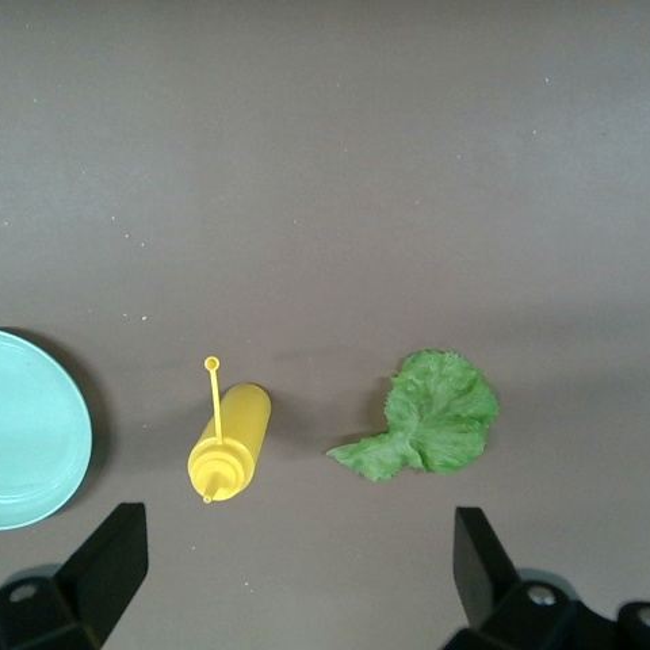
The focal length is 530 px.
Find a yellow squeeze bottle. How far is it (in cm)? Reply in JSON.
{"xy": [221, 466], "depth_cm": 36.4}
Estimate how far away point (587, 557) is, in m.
0.554
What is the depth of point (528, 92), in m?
0.471
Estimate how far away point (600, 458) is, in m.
0.535
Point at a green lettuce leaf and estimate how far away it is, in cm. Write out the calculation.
Pixel: (440, 405)
Endpoints: (381, 480), (476, 368)
Span in the image = sqrt((476 - 381)**2 + (480 - 368)**2) = 147 px
True span ~ 14.4 cm
Depth = focal length * true span / span in the image = 530 * 14.4 / 147 = 51.9 cm
